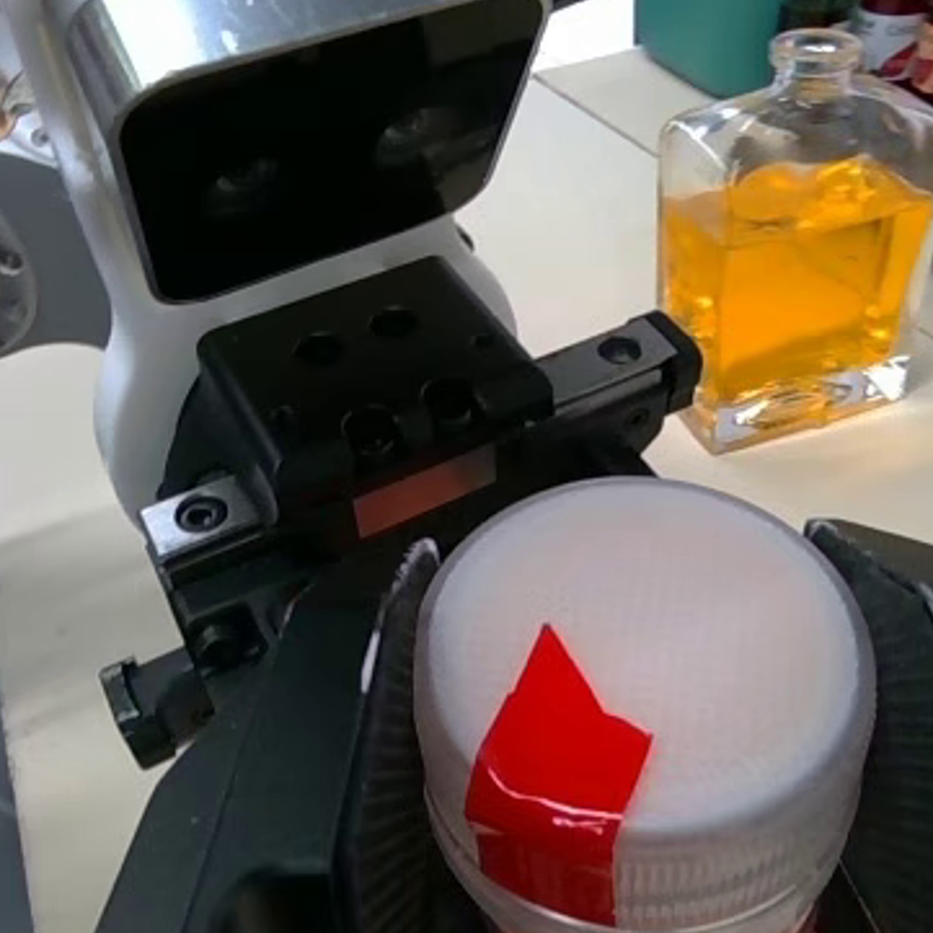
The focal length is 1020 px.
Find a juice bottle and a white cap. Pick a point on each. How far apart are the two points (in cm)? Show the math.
Juice bottle: pixel (644, 662), depth ≈ 7.7 cm
White cap: pixel (709, 624), depth ≈ 8.0 cm
Gap in the image plane ≈ 0.6 cm
Depth gap = 8.0 - 7.7 = 0.3 cm
Straight-line distance = √(gap in the image plane² + depth gap²) = √(0.6² + 0.3²) = 0.7 cm
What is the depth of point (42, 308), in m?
0.197
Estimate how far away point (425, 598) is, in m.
0.087
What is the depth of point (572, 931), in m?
0.074
